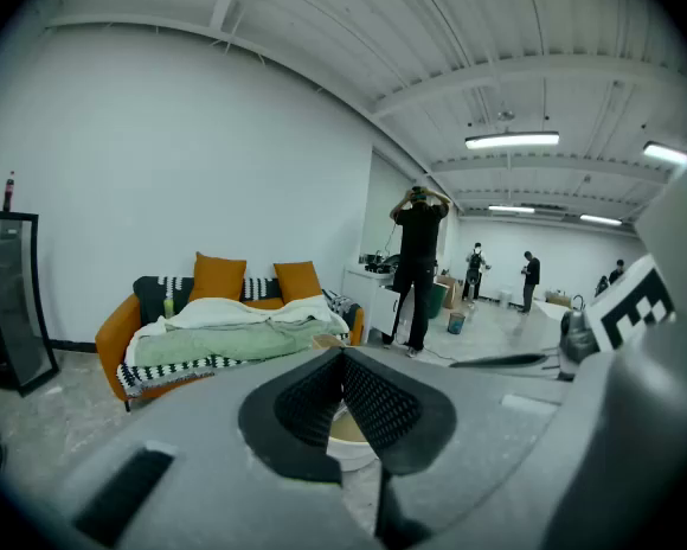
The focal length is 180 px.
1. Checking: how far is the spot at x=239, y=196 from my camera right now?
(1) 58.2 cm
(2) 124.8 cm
2
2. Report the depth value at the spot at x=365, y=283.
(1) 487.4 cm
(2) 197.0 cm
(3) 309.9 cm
2
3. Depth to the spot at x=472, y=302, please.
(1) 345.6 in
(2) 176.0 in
2
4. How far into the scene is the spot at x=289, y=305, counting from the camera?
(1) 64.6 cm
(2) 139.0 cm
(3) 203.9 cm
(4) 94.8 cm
2
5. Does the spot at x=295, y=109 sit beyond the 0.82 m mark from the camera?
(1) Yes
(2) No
1
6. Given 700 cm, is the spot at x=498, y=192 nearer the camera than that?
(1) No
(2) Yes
2
